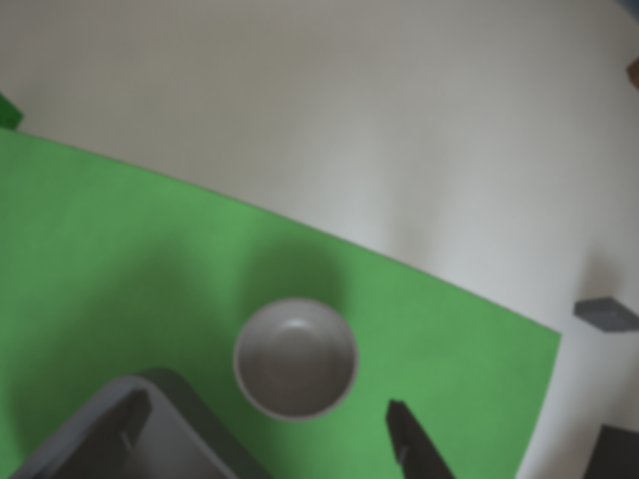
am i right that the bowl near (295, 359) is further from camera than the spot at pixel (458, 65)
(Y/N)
N
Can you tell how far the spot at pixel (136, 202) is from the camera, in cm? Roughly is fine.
about 25 centimetres
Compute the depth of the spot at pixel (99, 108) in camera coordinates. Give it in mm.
about 1115 millimetres
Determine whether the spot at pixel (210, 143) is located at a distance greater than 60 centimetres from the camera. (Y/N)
Y
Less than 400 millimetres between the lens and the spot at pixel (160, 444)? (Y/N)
Y
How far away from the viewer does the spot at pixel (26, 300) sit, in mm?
about 217 millimetres
